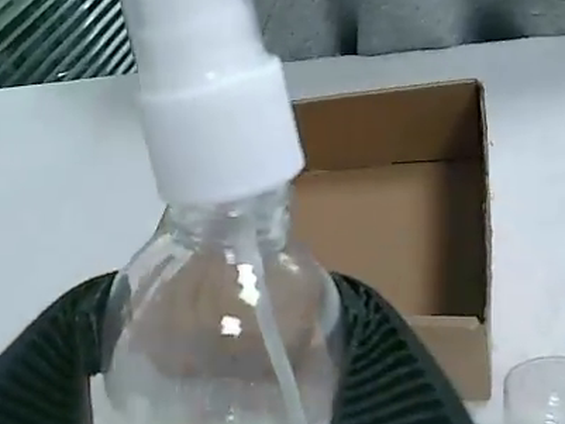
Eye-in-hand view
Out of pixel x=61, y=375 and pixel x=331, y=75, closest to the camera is pixel x=61, y=375.
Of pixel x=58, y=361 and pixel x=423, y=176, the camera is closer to pixel x=58, y=361.
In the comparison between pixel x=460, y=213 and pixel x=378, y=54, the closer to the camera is pixel x=460, y=213.
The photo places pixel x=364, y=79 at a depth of 45.8 centimetres.
